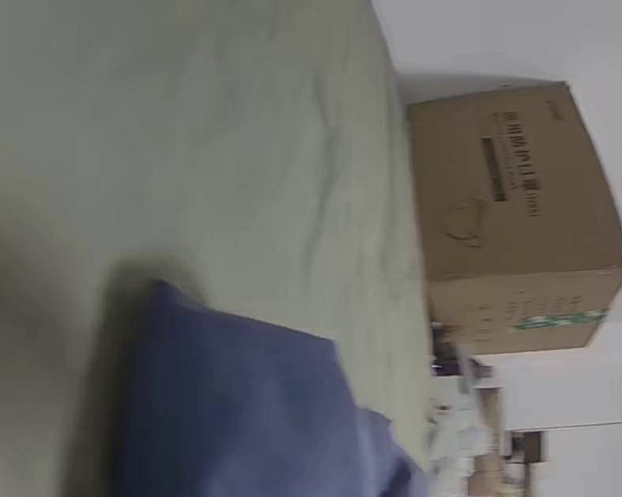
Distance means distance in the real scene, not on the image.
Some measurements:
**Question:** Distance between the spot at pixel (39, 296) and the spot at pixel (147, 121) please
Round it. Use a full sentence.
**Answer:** A string stretched from the spot at pixel (39, 296) to the spot at pixel (147, 121) would measure 3 in.

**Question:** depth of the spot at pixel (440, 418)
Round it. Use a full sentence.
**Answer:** From the lens, the spot at pixel (440, 418) is about 32 in away.

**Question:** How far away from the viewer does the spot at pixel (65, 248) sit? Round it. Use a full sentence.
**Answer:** The distance between the lens and the spot at pixel (65, 248) is 4 in.

